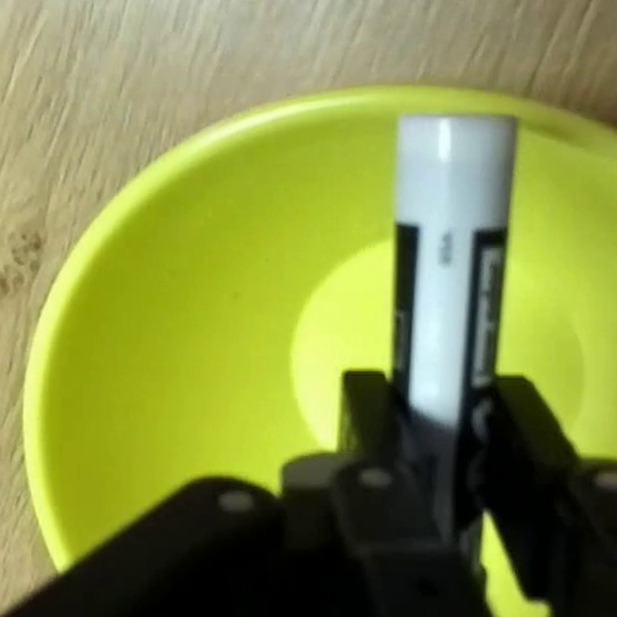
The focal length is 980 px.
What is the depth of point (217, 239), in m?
0.234
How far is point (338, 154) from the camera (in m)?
0.213
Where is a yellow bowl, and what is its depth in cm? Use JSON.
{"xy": [217, 299], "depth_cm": 25.6}
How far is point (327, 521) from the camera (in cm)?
12.6
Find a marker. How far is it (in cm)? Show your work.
Position in the image: (456, 145)
Endpoints: (394, 330), (496, 339)
Size in pixels = √((496 − 394)² + (339 − 330)²) = 102 px
True size ≈ 1.6 cm
Depth = focal length × true size / size in pixels = 980 × 1.6 / 102 = 15.4 cm
